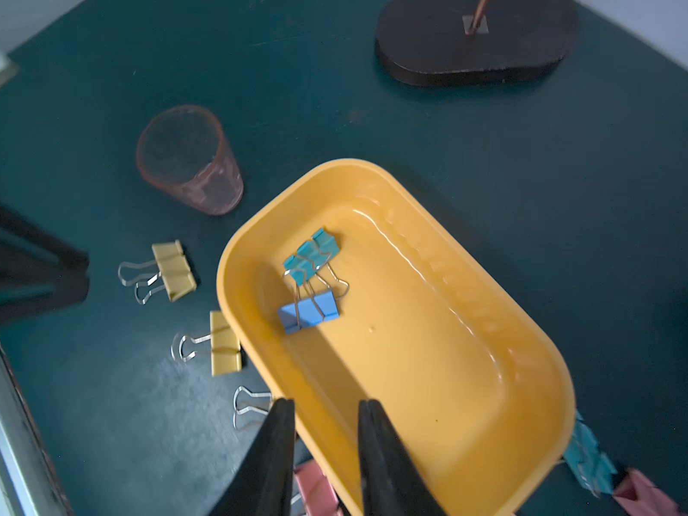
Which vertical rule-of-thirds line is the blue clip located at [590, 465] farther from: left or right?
left
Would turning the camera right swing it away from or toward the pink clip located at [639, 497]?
toward
